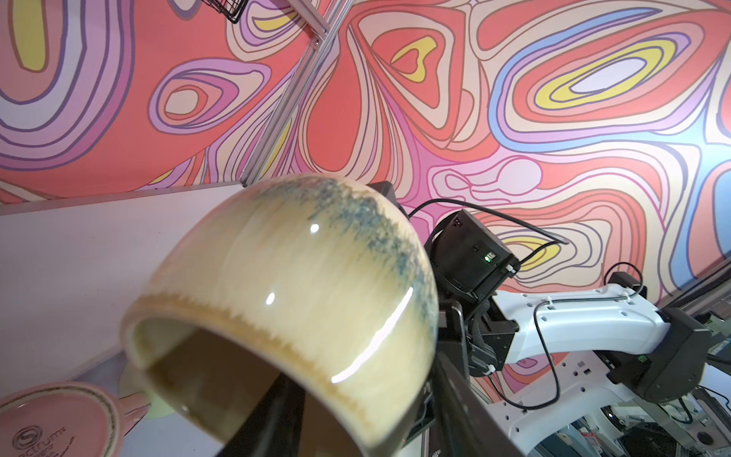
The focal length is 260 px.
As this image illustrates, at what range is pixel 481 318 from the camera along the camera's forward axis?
26.4cm

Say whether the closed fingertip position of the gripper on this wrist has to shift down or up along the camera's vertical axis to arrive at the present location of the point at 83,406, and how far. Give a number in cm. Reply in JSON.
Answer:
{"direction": "down", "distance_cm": 7.2}

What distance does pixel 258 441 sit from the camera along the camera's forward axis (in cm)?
6.0

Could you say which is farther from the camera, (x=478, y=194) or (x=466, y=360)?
(x=478, y=194)

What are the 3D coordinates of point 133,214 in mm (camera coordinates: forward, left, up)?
(456, 420, 16)

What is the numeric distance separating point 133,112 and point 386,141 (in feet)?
1.666

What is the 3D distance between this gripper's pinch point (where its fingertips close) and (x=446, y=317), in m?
0.095

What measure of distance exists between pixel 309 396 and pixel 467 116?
651 mm

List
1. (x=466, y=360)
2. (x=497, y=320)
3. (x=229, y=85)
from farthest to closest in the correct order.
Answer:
(x=229, y=85), (x=497, y=320), (x=466, y=360)

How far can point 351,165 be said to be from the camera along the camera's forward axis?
28.19 inches

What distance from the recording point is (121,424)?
0.624ft

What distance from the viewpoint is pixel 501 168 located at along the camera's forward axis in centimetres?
61.3

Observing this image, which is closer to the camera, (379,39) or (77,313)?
(77,313)

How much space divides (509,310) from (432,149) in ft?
1.473

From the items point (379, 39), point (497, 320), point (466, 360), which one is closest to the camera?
point (466, 360)

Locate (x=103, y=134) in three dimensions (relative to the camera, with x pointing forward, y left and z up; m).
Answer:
(0.413, 0.428, 0.136)

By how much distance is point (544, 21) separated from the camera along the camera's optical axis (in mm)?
532

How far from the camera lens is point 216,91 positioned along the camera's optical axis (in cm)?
53.4

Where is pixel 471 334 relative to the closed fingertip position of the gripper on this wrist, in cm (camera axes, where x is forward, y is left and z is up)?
(15.4, -10.2, -4.9)

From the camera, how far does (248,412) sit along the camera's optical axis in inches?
4.07

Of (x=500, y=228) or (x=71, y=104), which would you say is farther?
(x=500, y=228)

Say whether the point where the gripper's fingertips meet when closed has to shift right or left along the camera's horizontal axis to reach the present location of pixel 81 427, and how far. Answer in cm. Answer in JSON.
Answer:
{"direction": "left", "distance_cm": 19.9}

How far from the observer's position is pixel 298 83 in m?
0.687

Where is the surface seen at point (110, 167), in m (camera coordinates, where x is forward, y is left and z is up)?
(0.451, 0.456, 0.093)

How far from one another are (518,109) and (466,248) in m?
0.510

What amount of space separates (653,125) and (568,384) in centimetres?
52.5

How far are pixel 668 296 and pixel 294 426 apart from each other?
2.886 ft
